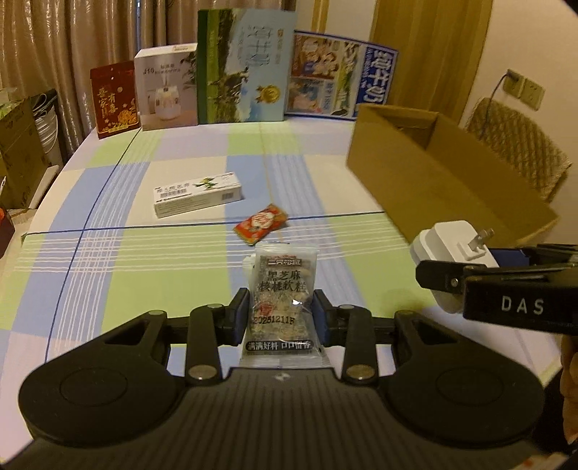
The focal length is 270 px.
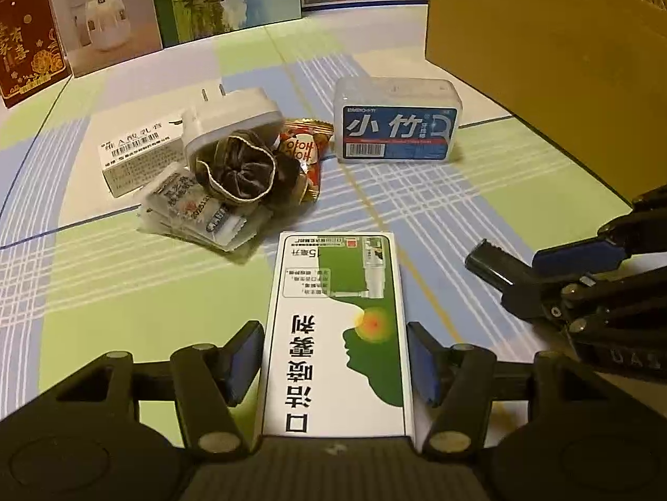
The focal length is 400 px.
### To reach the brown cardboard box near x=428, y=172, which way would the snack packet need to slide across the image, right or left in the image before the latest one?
right

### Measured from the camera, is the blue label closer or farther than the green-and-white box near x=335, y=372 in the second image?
farther

